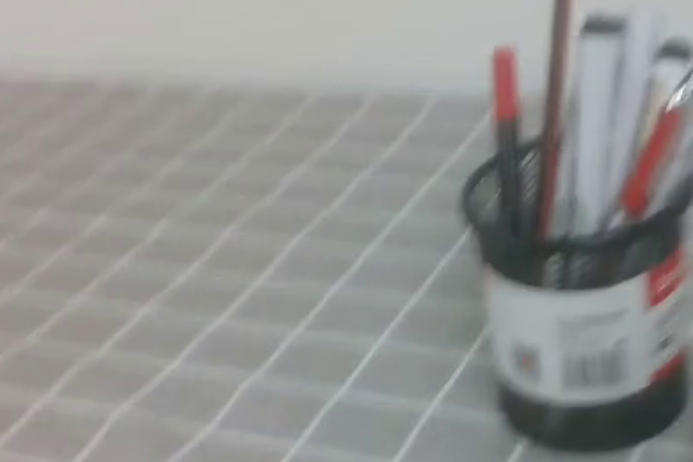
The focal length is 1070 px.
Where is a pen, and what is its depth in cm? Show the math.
Position in the image: (503, 55)
Edges: (503, 47), (510, 235)
Span in the image = √((510 − 503)² + (235 − 47)²) = 188 px
Real span ≈ 7.0 cm
Distance = focal length × real span / span in the image = 1070 × 7.0 / 188 = 39.8 cm
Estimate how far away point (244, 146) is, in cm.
74.6
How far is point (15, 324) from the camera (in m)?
0.590
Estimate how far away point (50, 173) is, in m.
0.759
